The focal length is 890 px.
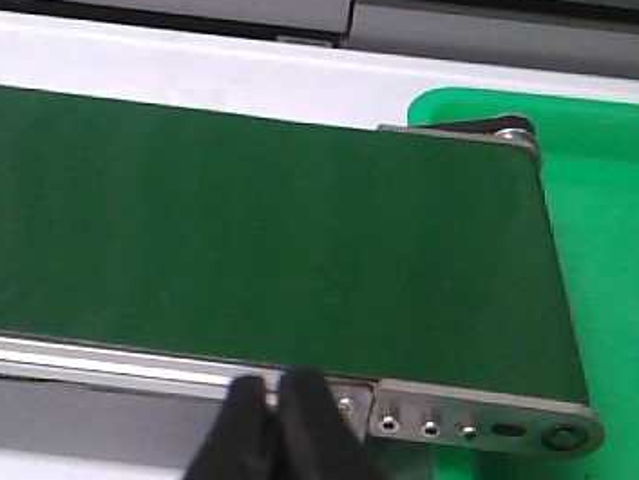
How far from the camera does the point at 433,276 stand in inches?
14.16

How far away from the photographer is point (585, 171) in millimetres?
532

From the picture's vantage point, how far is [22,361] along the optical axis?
1.032 feet

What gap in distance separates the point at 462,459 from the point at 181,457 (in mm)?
111

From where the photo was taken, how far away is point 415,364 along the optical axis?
0.325m

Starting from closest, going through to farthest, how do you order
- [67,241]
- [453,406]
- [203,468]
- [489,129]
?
[203,468]
[453,406]
[67,241]
[489,129]

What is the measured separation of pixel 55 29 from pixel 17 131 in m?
0.212

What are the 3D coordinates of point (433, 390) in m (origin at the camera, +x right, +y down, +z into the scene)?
(0.039, 0.052, 0.316)

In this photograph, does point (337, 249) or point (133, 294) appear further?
point (337, 249)

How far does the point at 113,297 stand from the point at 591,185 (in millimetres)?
308

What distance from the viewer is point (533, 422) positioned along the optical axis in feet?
1.047

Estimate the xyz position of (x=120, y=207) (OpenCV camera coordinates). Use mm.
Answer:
(-83, -13, 366)

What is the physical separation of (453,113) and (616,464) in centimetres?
21.3

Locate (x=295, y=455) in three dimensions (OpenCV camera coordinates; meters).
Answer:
(-0.002, 0.022, 0.092)

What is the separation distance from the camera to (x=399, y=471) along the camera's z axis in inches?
14.58

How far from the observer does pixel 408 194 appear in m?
0.395

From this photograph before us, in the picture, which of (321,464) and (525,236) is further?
(525,236)

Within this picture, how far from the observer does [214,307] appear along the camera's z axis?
1.095ft

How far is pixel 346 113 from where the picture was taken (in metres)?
0.550

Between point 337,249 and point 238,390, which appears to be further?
point 337,249

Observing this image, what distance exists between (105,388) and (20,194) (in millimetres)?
95

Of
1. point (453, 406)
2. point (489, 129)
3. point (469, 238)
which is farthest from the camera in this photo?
point (489, 129)

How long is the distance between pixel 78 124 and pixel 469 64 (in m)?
0.300
